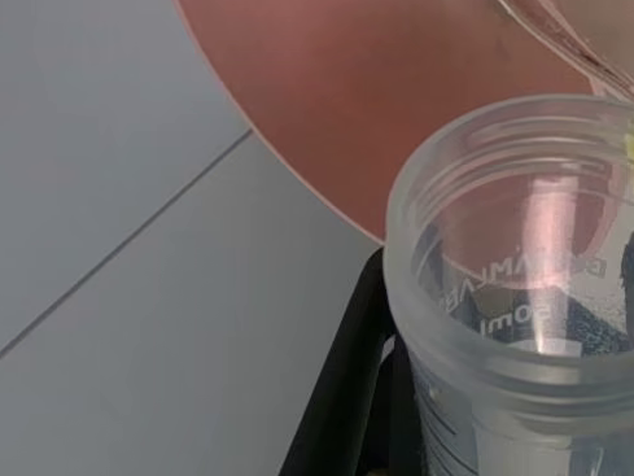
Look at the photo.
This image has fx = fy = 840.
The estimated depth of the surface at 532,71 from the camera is 26.8 cm.
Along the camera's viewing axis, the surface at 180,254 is 45.5 cm out.
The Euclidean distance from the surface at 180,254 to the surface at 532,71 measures 24.1 cm.
